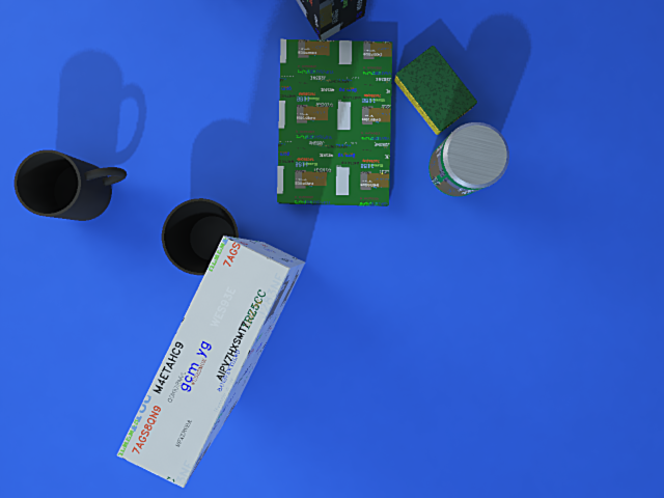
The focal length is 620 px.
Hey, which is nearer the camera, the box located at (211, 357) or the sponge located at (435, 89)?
box
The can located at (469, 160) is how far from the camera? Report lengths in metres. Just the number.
0.684
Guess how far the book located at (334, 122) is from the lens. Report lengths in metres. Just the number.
0.772
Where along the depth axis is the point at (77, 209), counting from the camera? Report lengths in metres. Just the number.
0.714
